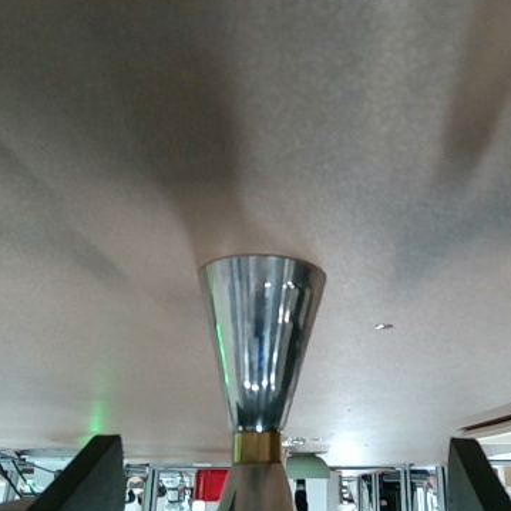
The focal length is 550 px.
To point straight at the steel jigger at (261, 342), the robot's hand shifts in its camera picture up.
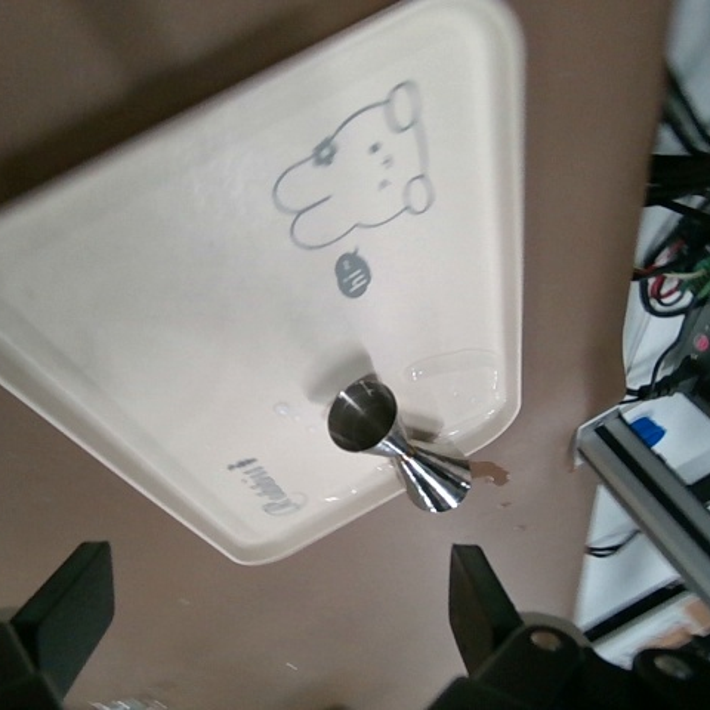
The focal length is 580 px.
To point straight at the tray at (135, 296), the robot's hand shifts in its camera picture up.
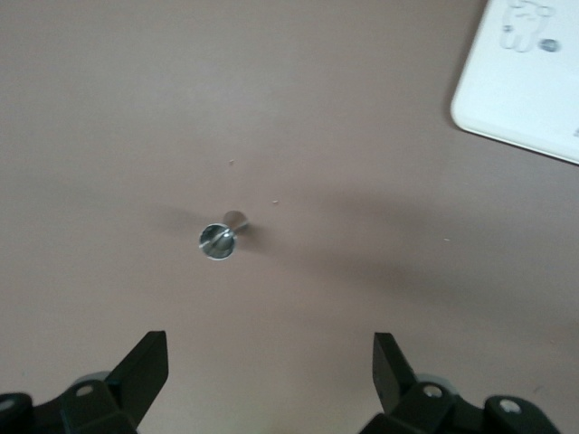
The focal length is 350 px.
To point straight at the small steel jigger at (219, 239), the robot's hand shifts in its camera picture up.
